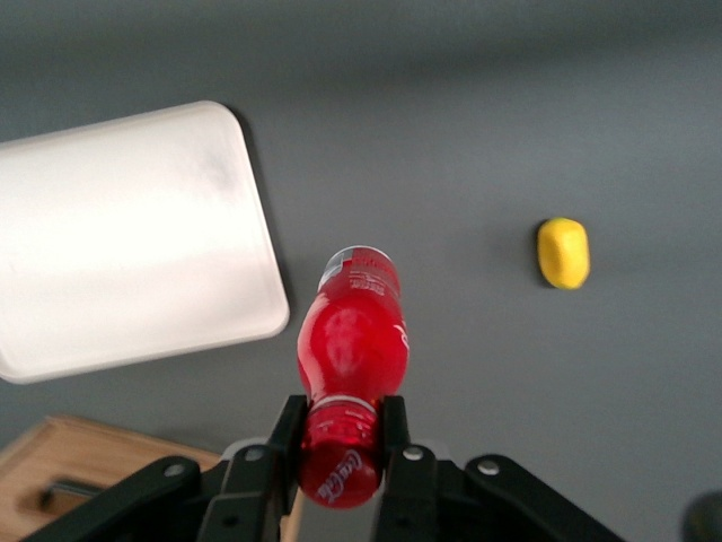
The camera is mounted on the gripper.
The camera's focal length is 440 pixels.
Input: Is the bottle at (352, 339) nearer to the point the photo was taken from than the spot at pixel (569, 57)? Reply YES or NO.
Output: YES
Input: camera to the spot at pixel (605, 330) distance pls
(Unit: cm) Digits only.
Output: 53.3
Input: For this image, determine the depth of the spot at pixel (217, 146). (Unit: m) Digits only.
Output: 0.464
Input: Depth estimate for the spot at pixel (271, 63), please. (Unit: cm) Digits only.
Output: 44.3
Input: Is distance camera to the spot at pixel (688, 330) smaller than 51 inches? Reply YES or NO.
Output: YES
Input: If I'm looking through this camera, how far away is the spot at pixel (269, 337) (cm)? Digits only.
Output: 52.6
